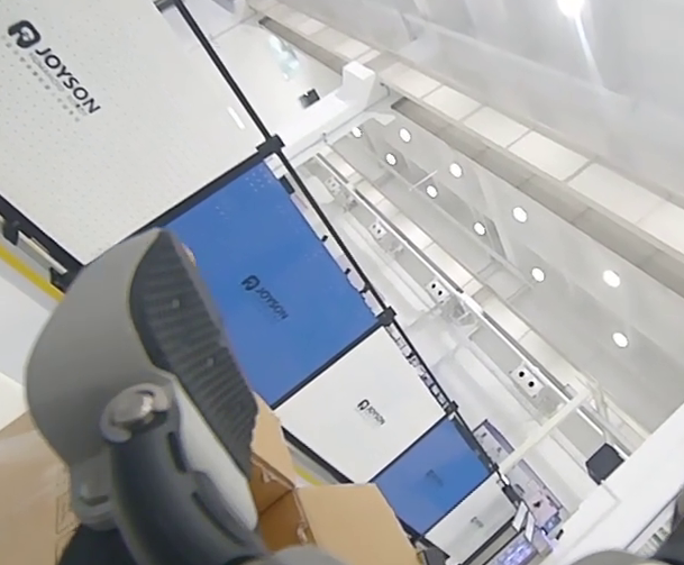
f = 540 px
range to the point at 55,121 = 2.34 m.
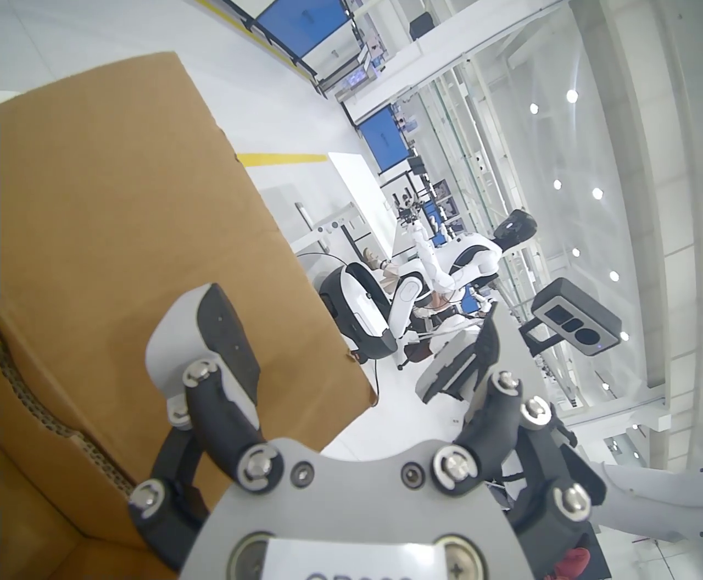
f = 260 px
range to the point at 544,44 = 4.97 m.
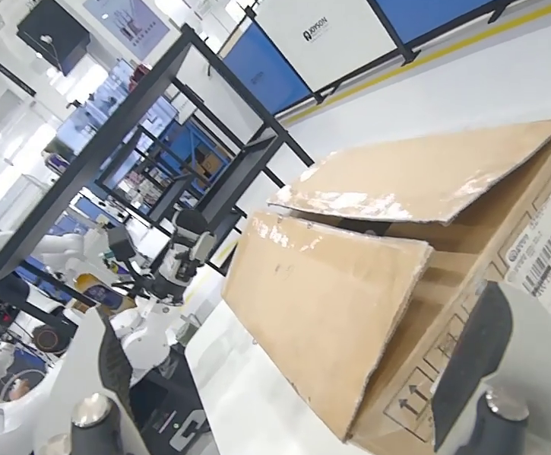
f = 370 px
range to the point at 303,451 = 0.40 m.
